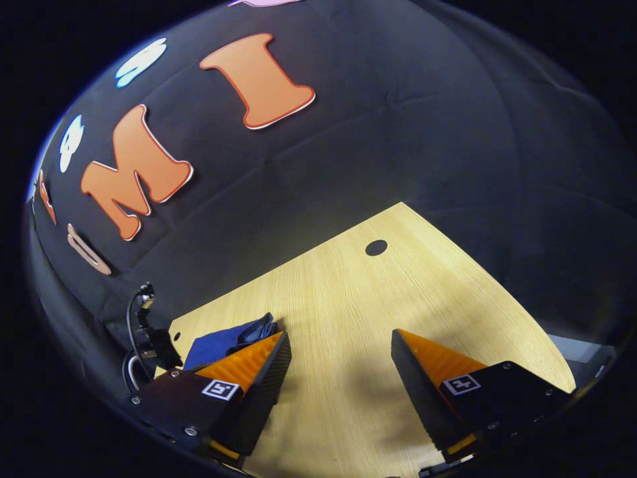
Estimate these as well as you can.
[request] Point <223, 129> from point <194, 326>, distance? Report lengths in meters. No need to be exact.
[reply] 0.74 meters
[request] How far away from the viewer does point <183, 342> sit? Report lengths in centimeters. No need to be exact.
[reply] 60 centimeters
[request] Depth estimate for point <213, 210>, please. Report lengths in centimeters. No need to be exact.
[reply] 49 centimeters
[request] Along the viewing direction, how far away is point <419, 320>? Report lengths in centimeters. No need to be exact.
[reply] 28 centimeters
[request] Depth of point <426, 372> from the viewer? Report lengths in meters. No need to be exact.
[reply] 0.08 meters
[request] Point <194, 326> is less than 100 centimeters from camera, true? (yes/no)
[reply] Yes
